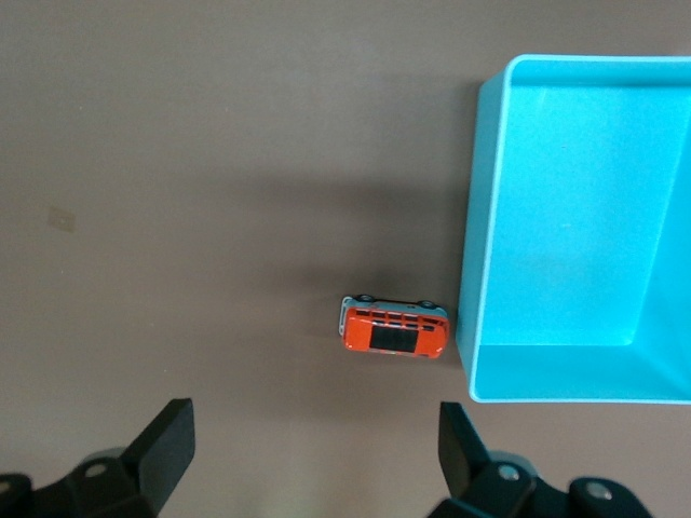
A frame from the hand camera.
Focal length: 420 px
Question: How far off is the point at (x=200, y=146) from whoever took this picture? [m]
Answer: 0.442 m

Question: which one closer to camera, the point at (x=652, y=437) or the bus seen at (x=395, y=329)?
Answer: The bus seen at (x=395, y=329)

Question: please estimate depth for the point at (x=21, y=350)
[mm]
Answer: 513 mm

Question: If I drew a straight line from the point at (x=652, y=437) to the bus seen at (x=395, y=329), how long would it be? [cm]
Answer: 41.0 cm

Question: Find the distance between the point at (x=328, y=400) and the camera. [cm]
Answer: 53.2 cm

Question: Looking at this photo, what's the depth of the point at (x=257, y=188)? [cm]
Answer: 45.4 cm

